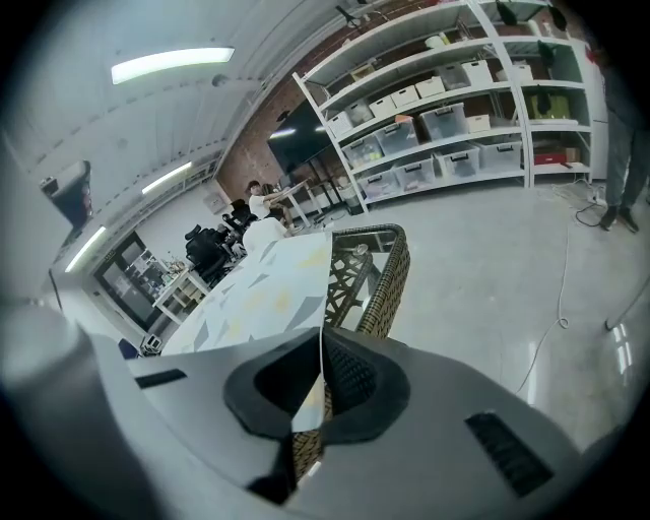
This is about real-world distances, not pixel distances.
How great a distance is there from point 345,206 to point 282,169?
4.245ft

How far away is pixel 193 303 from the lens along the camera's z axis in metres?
2.108

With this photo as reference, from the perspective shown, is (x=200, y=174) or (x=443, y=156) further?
(x=200, y=174)

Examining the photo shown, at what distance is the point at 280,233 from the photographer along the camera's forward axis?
4.921ft

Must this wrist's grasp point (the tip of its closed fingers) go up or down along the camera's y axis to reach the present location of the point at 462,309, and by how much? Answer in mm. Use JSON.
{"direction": "down", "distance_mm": 218}

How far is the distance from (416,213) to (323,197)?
191.3 centimetres

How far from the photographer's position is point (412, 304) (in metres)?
0.763

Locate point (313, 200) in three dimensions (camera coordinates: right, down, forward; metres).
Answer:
(-0.217, -1.059, 2.918)

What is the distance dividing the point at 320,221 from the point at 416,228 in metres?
1.717

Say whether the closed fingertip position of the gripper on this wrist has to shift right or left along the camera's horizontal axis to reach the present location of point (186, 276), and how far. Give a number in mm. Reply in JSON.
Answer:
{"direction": "left", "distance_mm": 1573}

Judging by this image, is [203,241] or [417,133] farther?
[203,241]

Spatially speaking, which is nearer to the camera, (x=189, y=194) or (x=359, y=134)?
(x=359, y=134)

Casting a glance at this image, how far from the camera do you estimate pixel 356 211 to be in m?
2.116

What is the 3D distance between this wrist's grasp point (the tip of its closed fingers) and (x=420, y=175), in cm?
179.0

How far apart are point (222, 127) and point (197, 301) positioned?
4.044 m

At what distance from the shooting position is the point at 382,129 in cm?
121.3

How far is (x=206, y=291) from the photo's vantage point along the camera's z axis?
1.586 metres

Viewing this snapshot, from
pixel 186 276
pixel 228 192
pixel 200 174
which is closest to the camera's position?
pixel 186 276

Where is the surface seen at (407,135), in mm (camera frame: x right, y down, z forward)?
(809, -1152, 1156)

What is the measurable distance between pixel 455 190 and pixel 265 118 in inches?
131.10

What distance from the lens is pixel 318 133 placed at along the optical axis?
68.14 inches

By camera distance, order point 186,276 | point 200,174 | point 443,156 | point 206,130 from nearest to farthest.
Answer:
point 443,156
point 186,276
point 206,130
point 200,174

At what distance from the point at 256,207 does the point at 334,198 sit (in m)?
1.409

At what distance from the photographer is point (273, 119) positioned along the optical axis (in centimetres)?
220.0

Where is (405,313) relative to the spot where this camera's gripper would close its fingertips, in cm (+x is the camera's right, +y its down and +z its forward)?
(44.8, 26.7, 63.7)

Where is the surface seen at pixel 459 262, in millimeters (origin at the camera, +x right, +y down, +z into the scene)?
(845, 52, 774)

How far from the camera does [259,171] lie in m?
3.245
